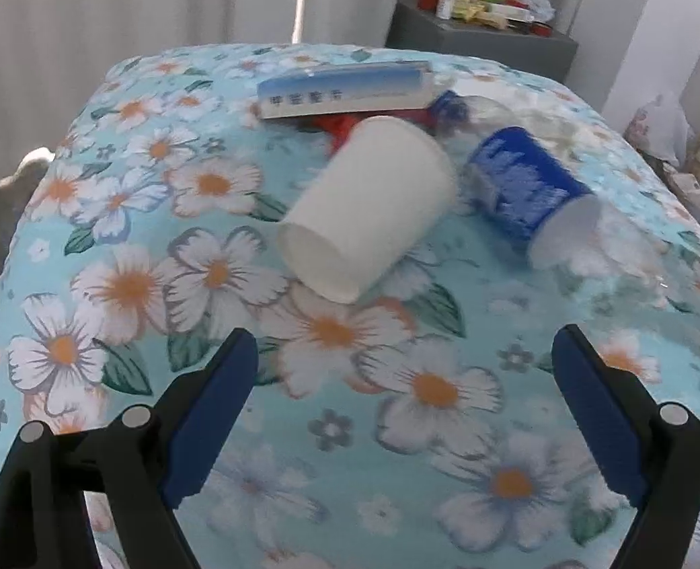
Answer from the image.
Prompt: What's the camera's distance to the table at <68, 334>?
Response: Looks like 7.0 in.

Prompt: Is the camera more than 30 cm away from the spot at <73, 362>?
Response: No

